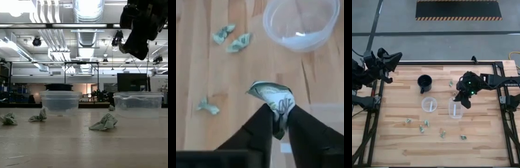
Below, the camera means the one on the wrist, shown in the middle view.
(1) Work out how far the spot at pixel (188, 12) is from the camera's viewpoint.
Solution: The spot at pixel (188, 12) is at a depth of 17.8 in.
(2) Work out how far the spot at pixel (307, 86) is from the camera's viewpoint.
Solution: The spot at pixel (307, 86) is at a depth of 10.7 in.
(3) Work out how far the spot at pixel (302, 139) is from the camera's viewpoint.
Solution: The spot at pixel (302, 139) is at a depth of 3.1 in.
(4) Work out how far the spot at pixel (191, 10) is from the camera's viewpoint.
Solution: The spot at pixel (191, 10) is at a depth of 17.8 in.
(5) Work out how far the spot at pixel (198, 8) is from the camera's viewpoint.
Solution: The spot at pixel (198, 8) is at a depth of 17.4 in.
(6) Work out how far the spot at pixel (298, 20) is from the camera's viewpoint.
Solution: The spot at pixel (298, 20) is at a depth of 12.2 in.
